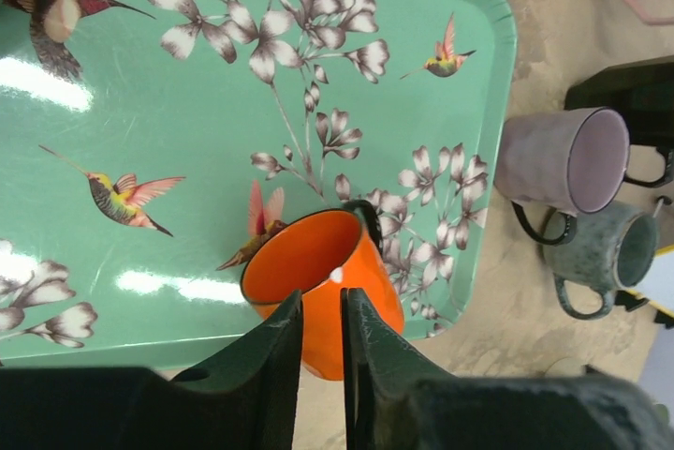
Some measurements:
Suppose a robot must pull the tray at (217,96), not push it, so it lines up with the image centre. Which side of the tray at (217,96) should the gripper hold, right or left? right
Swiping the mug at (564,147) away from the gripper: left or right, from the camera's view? right
